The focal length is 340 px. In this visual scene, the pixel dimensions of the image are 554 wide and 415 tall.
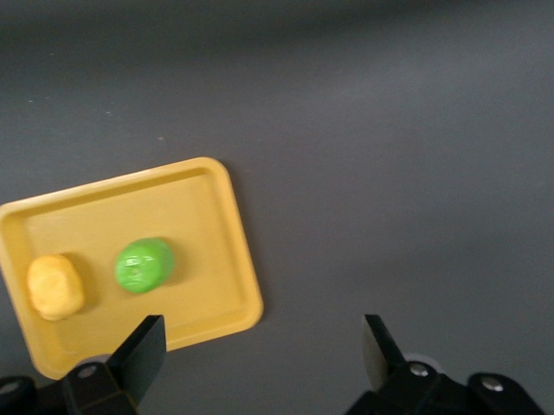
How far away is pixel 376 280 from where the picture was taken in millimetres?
545

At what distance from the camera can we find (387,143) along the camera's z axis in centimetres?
52.7

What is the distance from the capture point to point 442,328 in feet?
1.860

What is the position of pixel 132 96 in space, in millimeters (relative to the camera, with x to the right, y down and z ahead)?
(-212, -162, 479)

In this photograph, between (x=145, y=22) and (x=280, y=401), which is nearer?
(x=145, y=22)

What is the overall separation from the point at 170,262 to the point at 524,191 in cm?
58.8

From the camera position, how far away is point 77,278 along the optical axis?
18.23 inches

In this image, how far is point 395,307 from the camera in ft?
1.814

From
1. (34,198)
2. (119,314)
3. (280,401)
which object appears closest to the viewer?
(34,198)

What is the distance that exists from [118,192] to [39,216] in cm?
11.9

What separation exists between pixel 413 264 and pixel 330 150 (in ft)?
0.770

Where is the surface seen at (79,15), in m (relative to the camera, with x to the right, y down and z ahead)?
(-0.278, -0.269, 0.462)

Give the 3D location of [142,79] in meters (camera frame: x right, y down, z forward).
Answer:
(-0.197, -0.186, 0.479)

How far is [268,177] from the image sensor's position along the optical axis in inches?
20.13

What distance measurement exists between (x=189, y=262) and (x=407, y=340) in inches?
15.08

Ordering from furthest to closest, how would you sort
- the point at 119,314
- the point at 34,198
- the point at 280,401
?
the point at 280,401
the point at 119,314
the point at 34,198

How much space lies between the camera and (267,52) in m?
0.494

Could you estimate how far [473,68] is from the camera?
0.533m

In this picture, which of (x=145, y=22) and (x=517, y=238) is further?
(x=517, y=238)

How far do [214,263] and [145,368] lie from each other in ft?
1.268

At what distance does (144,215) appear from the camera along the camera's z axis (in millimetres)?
497

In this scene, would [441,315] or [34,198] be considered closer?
[34,198]

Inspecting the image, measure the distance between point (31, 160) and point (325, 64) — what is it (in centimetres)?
45.0
